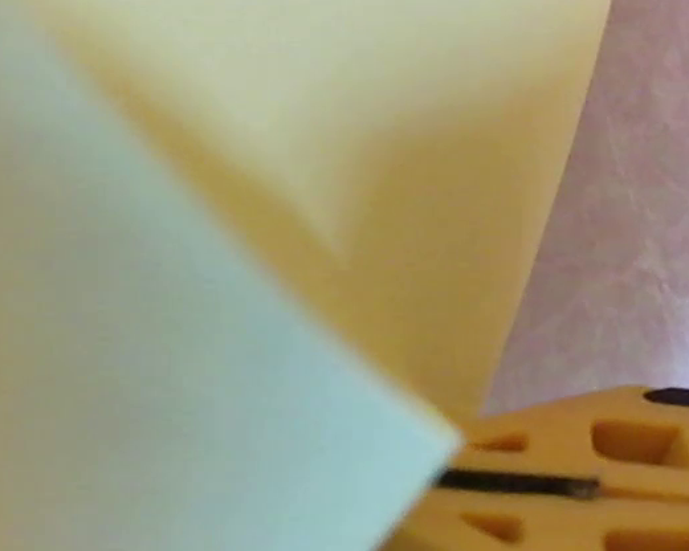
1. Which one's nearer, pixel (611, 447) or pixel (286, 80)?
pixel (286, 80)
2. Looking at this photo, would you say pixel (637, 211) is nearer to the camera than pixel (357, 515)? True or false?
false
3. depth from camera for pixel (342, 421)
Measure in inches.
3.2 inches
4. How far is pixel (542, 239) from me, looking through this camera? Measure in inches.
4.3 inches
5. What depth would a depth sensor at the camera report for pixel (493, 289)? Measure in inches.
4.0 inches
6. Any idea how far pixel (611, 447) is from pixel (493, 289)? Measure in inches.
0.9 inches
